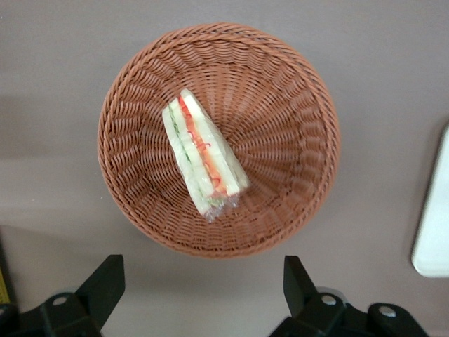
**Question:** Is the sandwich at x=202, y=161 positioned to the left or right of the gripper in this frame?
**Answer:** left

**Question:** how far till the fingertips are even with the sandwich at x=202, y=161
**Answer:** 12.8 centimeters

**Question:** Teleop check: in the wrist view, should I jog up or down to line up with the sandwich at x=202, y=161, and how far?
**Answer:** up 4.3 centimeters

